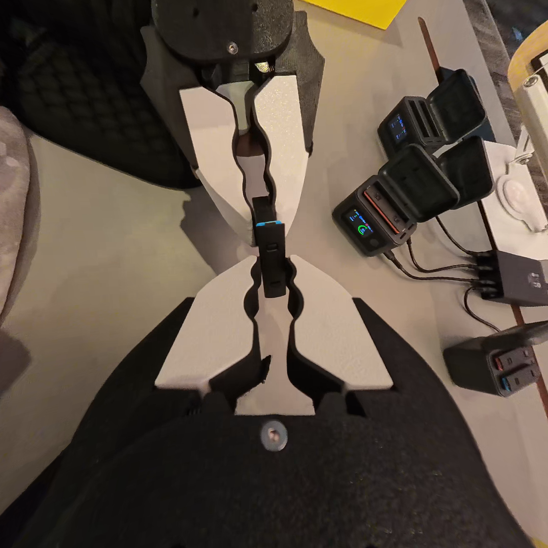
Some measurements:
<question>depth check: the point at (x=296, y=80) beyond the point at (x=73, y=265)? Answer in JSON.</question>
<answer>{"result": false}</answer>
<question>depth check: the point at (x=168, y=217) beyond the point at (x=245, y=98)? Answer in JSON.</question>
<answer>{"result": true}</answer>
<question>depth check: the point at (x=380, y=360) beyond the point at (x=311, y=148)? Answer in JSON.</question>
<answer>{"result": false}</answer>
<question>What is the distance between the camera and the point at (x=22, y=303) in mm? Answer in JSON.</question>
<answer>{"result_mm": 174}</answer>
